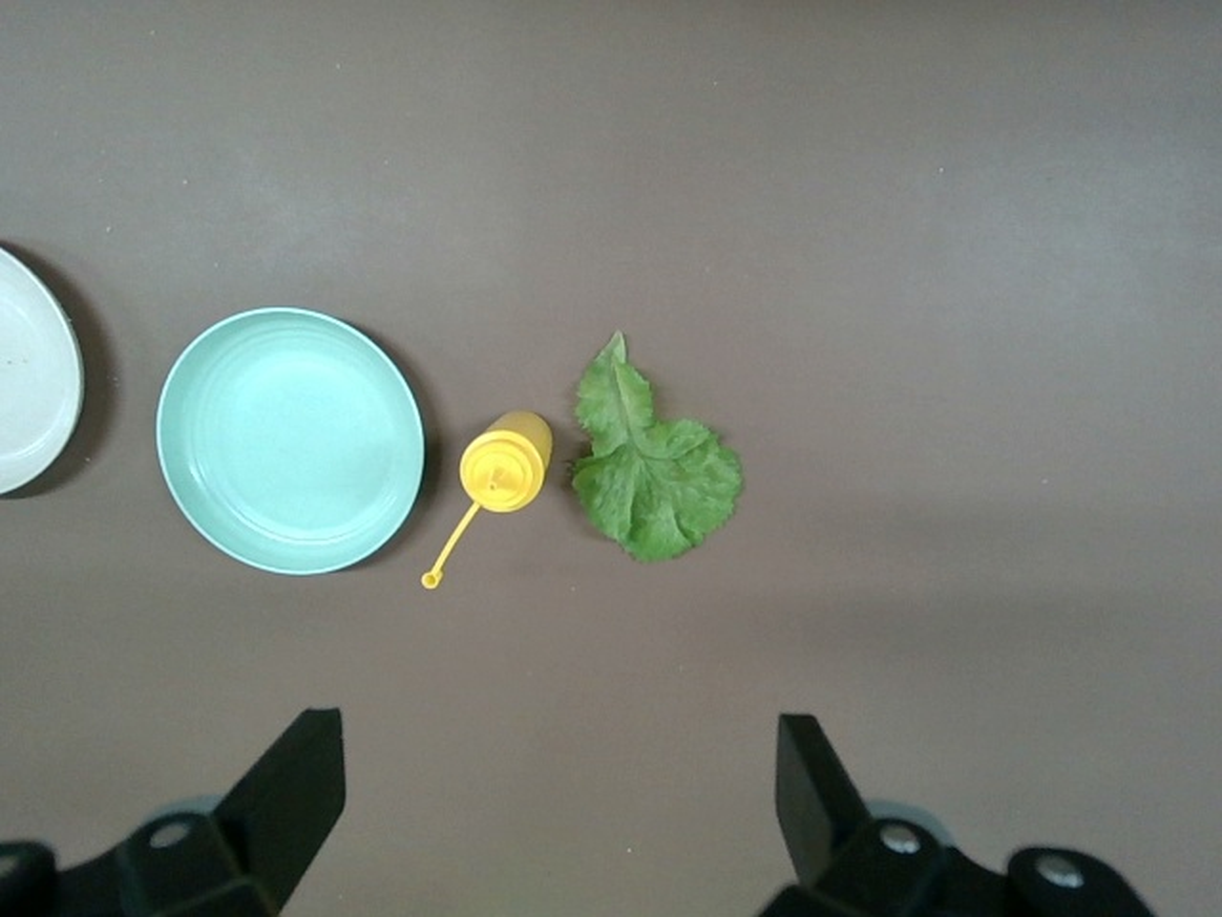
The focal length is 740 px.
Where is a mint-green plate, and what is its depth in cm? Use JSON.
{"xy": [291, 434], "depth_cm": 55.9}
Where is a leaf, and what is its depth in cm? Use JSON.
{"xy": [655, 482], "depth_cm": 55.3}
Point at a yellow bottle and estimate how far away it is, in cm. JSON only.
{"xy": [503, 467], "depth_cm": 41.0}
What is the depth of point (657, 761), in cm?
60.4
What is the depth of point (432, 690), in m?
0.598
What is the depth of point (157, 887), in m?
0.095
